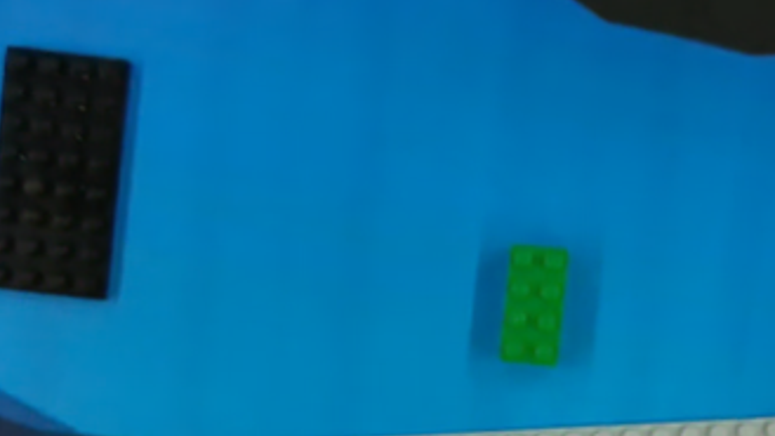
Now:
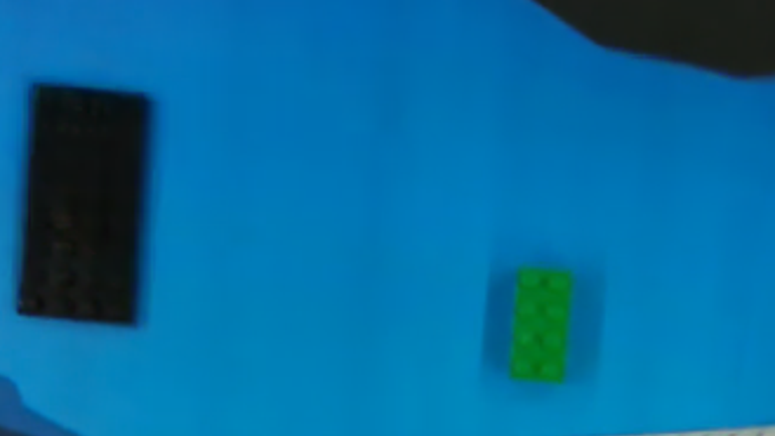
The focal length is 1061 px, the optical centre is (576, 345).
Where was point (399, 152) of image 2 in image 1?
[389, 121]
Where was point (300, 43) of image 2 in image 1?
[287, 6]
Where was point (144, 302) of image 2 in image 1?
[117, 275]
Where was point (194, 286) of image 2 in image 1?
[171, 259]
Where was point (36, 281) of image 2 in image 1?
[3, 252]
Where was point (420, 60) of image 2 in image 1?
[413, 26]
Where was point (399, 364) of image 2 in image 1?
[386, 344]
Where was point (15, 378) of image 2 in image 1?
out of view
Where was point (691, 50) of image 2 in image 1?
[697, 21]
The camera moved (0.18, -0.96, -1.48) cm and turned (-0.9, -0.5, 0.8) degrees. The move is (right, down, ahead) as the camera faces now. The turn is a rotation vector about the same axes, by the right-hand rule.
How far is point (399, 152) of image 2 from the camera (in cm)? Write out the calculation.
Match in image 1: (389, 121)
Lens distortion: small
Corrected for the turn = (389, 121) rotated by (0.9, 0.5, -0.8) degrees = (395, 106)
Shift in y = 106 − 152 = -46 px
Pixels from centre = 106 − 345 = -239 px
Depth = (focal length × move down − pixels from centre × move ahead) ÷ shift = (1061 × (-0.96) − (-239) × (-1.48)) ÷ (-46) = (-1018.56 − 353.72) ÷ (-46) = -1372.28 ÷ (-46) = 29.8 cm
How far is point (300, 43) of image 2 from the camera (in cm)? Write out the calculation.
Match in image 1: (287, 6)
Lens distortion: small
Corrected for the turn = (287, 6) rotated by (0.9, 0.5, -0.8) degrees = (291, -8)
Shift in y = -8 − 43 = -51 px
Pixels from centre = -8 − 345 = -353 px
Depth = (focal length × move down − pixels from centre × move ahead) ÷ shift = (1061 × (-0.96) − (-353) × (-1.48)) ÷ (-51) = (-1018.56 − 522.44) ÷ (-51) = -1541 ÷ (-51) = 30.2 cm
